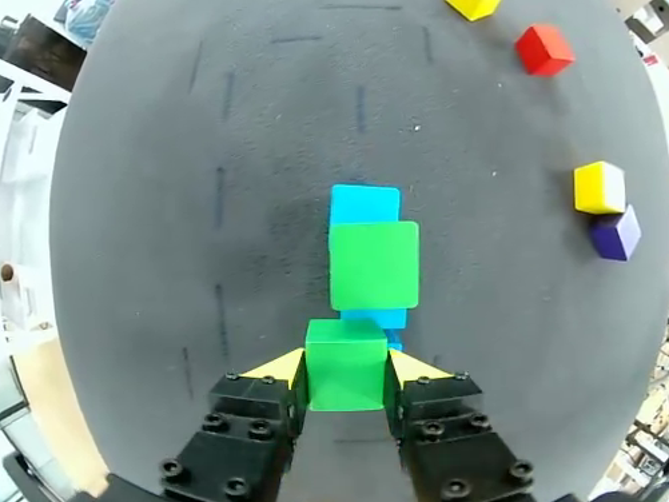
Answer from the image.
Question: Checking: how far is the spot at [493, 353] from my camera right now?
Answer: 15.1 cm

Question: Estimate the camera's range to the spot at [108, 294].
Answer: 16.6 cm

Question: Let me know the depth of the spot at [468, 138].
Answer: 14.6 cm

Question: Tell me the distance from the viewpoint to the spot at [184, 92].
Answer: 15.6 cm

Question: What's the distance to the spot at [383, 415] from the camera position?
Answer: 15.8 cm

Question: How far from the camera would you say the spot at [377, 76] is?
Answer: 14.8 cm

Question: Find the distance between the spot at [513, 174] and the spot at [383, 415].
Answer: 17.5 cm

